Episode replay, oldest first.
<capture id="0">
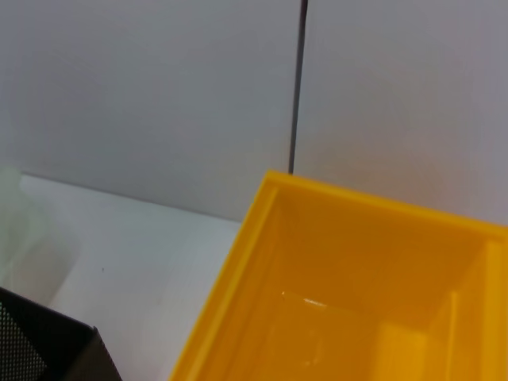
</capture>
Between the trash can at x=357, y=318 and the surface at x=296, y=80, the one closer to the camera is the surface at x=296, y=80.
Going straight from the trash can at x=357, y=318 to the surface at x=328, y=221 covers 9.6 centimeters.
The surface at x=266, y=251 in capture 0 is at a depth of 29.9 centimeters.
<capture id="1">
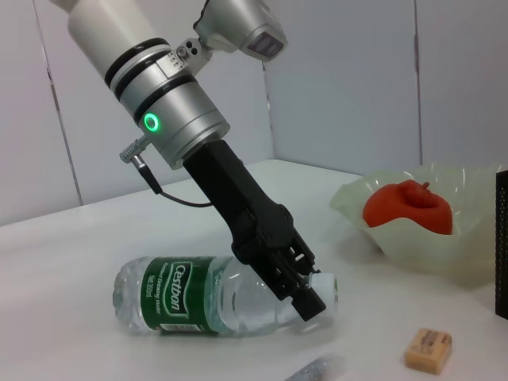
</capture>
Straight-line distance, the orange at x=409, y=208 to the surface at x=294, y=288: 19.3 centimeters.
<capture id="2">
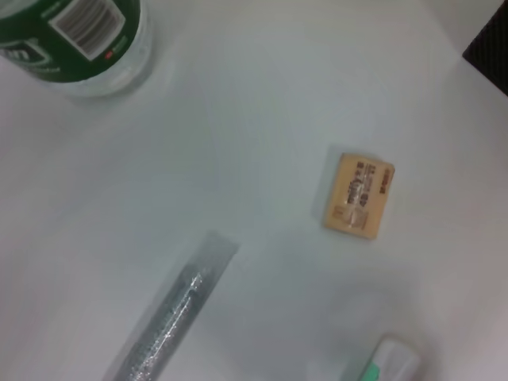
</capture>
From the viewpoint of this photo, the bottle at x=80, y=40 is 16.6 centimeters away.
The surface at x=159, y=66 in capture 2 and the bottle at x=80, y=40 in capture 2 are 5.7 centimeters apart.
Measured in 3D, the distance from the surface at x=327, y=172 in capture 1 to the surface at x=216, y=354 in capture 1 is 54.5 centimeters.
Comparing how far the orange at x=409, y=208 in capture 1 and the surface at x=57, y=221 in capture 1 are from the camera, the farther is the surface at x=57, y=221 in capture 1.
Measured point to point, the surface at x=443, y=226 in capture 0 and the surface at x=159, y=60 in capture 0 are 20.5 centimeters apart.
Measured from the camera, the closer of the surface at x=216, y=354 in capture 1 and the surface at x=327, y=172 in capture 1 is the surface at x=216, y=354 in capture 1.
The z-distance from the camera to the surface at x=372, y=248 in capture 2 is 20.1 centimeters.
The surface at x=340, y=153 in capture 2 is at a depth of 20.8 centimeters.
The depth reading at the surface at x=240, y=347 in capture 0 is 28.6 centimeters.
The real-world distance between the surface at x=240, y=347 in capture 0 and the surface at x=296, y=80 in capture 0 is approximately 16.6 centimeters.
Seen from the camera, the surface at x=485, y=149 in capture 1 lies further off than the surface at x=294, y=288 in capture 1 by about 26.4 centimeters.
